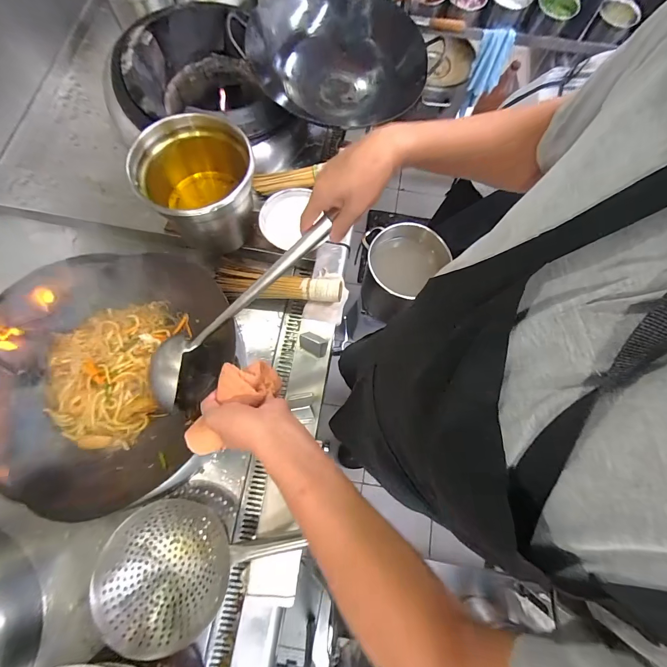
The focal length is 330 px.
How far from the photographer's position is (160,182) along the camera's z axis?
28.35 inches

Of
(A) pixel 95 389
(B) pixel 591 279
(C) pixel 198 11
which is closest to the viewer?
(B) pixel 591 279

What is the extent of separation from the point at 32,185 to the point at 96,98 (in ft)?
1.220

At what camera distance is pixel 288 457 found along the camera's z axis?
0.337 m

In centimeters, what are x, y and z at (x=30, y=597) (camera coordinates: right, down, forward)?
(-61.9, 54.0, 67.4)

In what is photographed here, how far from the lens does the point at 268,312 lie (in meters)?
0.826

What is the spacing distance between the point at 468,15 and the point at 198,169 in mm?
931

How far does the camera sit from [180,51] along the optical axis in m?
0.911

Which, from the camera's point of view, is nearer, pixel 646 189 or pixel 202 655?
pixel 646 189

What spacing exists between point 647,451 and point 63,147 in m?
1.251

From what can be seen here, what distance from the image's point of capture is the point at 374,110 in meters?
0.755

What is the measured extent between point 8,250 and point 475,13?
1.435 metres

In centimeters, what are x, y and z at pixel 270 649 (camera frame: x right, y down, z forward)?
(-11.2, 55.7, 58.1)

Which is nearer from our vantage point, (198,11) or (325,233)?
(325,233)

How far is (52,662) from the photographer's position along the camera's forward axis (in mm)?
613

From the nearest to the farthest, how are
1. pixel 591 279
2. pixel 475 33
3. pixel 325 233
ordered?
pixel 591 279 < pixel 325 233 < pixel 475 33

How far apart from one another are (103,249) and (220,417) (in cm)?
68.9

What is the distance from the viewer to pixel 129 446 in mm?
574

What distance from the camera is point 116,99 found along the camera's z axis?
0.777 metres

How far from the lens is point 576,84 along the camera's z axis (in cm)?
72.3

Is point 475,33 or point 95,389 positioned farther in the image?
point 475,33

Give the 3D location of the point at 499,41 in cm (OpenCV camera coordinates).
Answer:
(51.4, -90.6, 102.1)

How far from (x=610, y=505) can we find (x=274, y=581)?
0.626 meters
